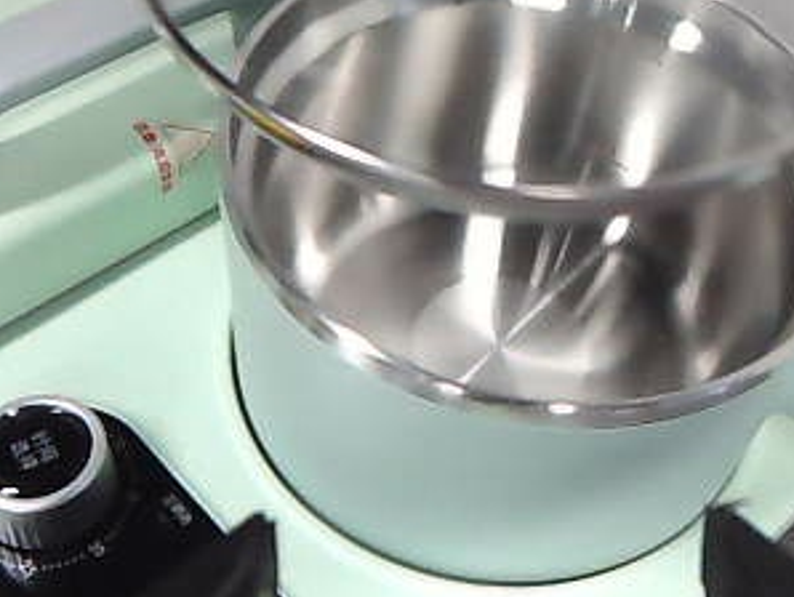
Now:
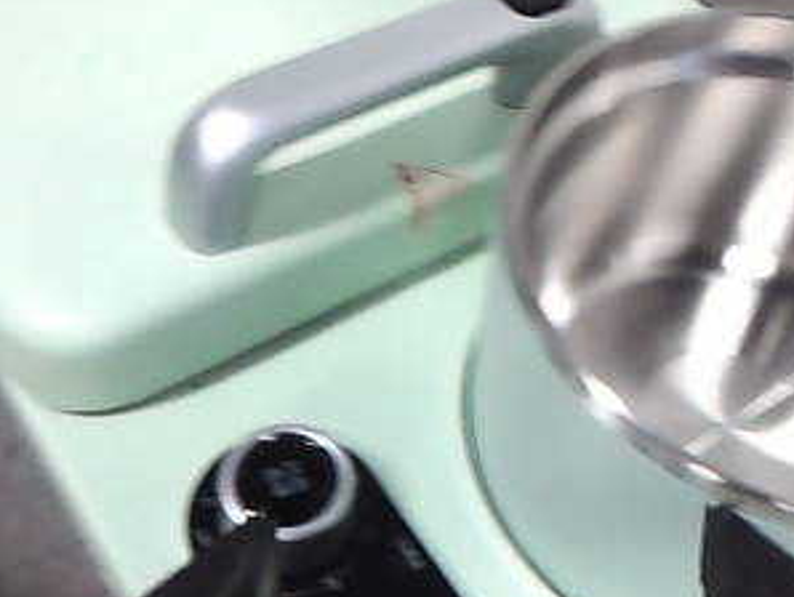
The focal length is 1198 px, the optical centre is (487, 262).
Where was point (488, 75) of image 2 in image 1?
[228, 24]
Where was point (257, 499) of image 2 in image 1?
[3, 475]
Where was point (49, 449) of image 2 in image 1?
out of view
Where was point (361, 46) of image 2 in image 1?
[72, 5]
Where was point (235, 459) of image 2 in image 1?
out of view
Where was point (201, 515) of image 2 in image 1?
out of view
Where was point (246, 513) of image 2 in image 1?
out of view
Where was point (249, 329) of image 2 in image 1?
out of view
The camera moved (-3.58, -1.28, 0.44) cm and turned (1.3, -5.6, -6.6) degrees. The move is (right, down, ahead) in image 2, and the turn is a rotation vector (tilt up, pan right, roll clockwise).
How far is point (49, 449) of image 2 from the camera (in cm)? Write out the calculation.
Same point in image 1: out of view, so can't triangulate
Estimated depth ≈ 31.9 cm
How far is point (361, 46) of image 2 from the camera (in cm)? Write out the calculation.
Same point in image 1: (72, 5)
Lens distortion: small
Corrected for the turn = (72, 5) rotated by (-1.3, 5.6, 6.6) degrees = (230, 2)
Shift in x = 230 - 361 = -131 px
Pixels from centre = 230 - 487 = -257 px
Depth = (focal length × move right - pixels from centre × move ahead) / shift = (1198 × (-3.58) - (-257) × 0.44) / (-131) = (-4288.84 - (-113.08)) / (-131) = -4175.76 / (-131) = 31.9 cm
